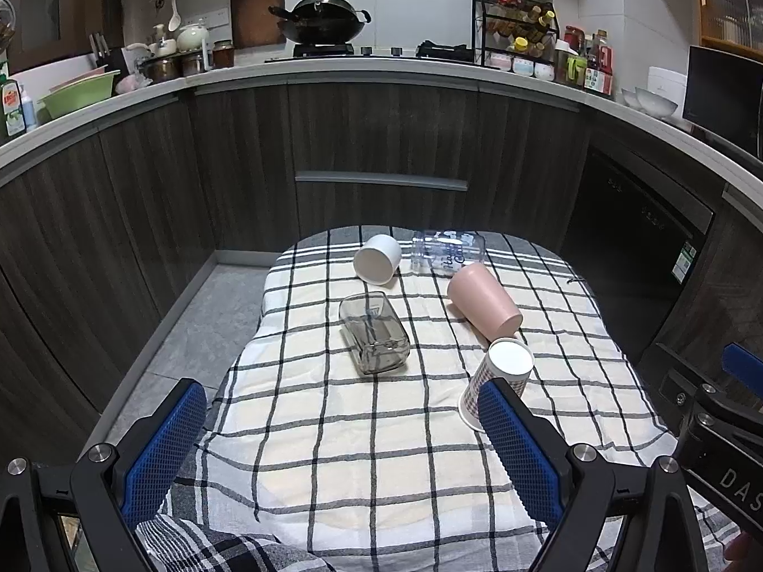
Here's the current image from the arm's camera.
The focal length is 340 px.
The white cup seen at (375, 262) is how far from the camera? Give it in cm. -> about 53.9 centimetres
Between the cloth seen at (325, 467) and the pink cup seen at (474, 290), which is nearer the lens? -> the cloth
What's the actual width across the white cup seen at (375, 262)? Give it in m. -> about 0.065 metres
